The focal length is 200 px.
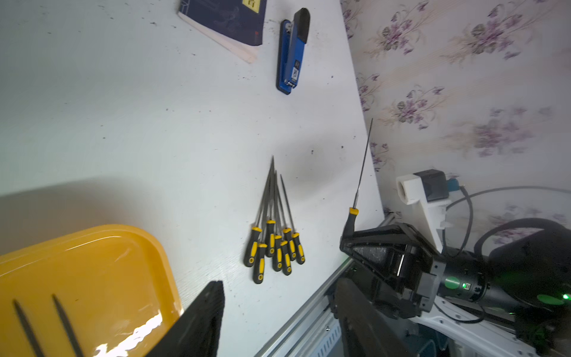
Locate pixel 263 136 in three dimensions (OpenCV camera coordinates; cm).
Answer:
(-3.6, -7.2, 38.8)

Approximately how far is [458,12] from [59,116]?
805 mm

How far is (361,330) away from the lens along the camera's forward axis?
69 millimetres

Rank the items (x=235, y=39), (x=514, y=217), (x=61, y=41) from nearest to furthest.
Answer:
1. (x=61, y=41)
2. (x=235, y=39)
3. (x=514, y=217)

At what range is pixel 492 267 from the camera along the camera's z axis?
231mm

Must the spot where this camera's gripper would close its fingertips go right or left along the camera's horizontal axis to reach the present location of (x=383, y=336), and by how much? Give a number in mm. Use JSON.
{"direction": "right", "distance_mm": 31}

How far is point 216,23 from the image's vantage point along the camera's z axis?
32.6cm

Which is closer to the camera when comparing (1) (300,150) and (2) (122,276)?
(2) (122,276)

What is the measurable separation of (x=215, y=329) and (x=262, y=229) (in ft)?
0.934

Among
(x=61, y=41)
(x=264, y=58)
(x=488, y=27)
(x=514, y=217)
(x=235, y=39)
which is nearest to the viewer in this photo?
(x=61, y=41)

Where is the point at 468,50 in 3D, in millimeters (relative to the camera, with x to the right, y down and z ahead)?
(470, -296, 502)

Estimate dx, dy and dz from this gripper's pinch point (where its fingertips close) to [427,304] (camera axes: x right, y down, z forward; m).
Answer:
(0.167, 0.088, 0.134)

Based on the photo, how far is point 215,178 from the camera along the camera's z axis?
32.1 cm

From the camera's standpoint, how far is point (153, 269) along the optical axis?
253 mm

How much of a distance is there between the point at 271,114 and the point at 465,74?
0.523m

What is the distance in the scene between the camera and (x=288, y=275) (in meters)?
0.385

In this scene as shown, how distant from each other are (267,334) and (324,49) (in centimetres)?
63.0

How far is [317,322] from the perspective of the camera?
44.2cm

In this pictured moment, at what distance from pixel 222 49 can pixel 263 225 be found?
298 mm

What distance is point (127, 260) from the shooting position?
24.2 cm

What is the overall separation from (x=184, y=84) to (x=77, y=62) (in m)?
0.114

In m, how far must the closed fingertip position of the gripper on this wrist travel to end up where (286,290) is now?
0.340

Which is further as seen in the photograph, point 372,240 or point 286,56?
point 286,56

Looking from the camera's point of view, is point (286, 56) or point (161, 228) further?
point (286, 56)

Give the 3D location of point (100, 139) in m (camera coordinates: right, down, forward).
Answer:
(-0.215, -0.041, 0.237)

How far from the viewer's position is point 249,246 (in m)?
0.342

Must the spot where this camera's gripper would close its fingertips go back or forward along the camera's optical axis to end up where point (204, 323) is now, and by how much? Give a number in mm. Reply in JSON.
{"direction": "back", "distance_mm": 22}
